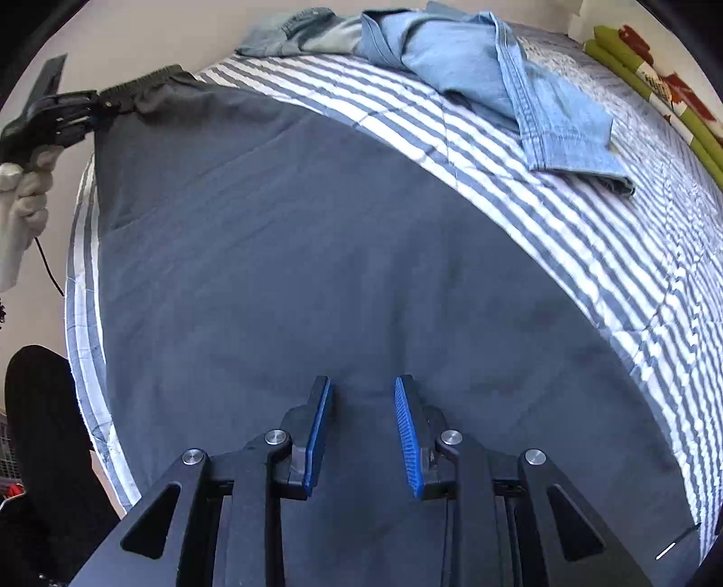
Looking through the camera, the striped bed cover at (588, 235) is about 14.1 centimeters away.
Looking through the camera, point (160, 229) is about 14.6 centimeters away.
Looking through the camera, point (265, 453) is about 6.7 centimeters away.
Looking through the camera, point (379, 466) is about 10.7 centimeters away.
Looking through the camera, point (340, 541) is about 9.3 centimeters away.
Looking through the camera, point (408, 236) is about 13.4 centimeters away.
